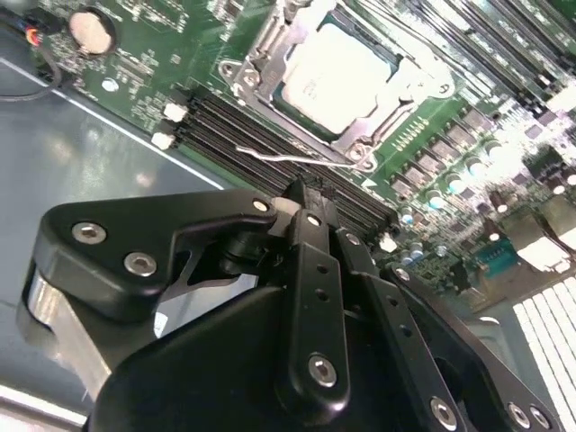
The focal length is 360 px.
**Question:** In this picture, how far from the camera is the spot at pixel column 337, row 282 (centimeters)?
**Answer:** The spot at pixel column 337, row 282 sits about 9.0 centimetres away.

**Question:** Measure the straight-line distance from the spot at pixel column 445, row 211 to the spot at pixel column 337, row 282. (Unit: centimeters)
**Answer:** It comes to 15.8 centimetres.

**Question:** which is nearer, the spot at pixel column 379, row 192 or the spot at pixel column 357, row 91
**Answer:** It looks like the spot at pixel column 357, row 91 is nearer.

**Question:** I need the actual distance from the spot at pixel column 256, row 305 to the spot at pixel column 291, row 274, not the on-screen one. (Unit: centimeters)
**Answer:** Around 1.4 centimetres.

